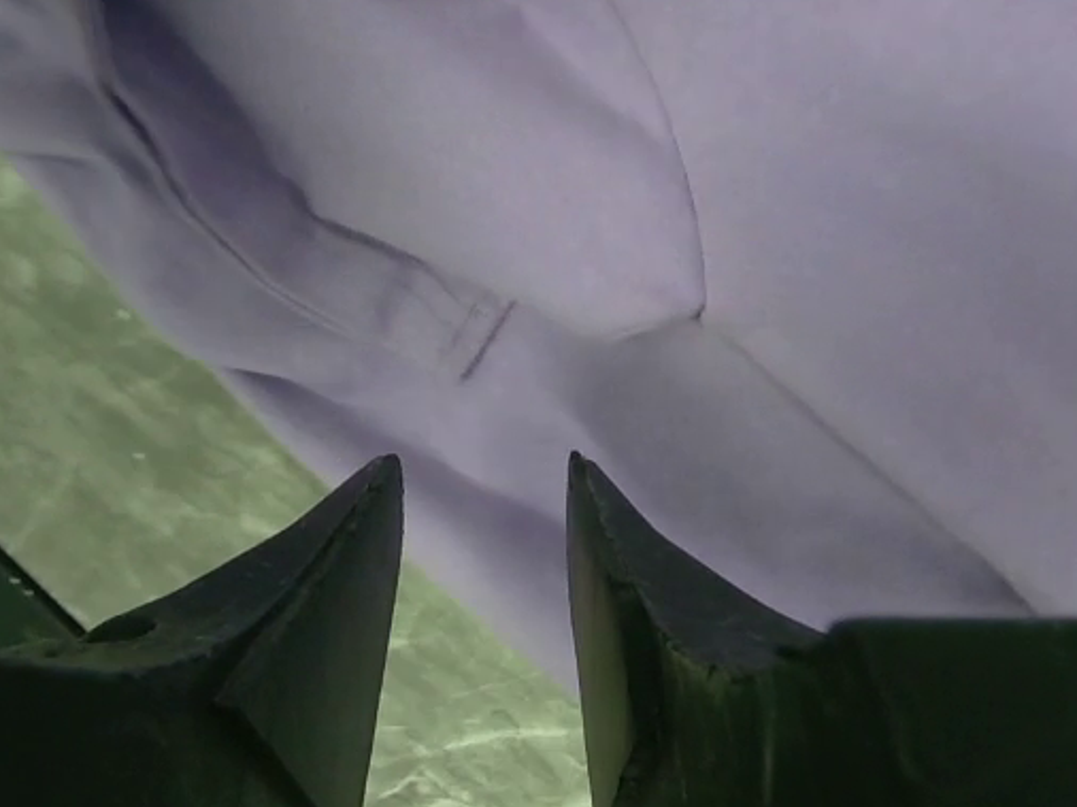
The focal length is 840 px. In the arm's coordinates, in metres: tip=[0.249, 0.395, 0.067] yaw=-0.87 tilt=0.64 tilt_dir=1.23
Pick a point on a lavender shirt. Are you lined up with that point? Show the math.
Lavender shirt: at (835, 145)
Going straight down, the gripper lands at: (563, 388)
Gap right in the image ≈ 0.052 m
Gap up in the image ≈ 0.056 m
Image right, in the arm's axes = (cos(yaw), sin(yaw)) = (cos(-0.87), sin(-0.87)) = (0.645, -0.764)
Image up, in the arm's axes = (-sin(yaw), cos(yaw)) = (0.764, 0.645)
Move = gap right * image right + gap up * image up = 0.052 * (0.645, -0.764) + 0.056 * (0.764, 0.645) = (0.076, -0.004) m
Goal = tip + move = (0.249, 0.395) + (0.076, -0.004) = (0.325, 0.391) m
Length of the move = sqrt(0.076^2 + (-0.004)^2) = 0.076 m
Lined up (within 0.02 m)? 0.076 >= 0.02, so no
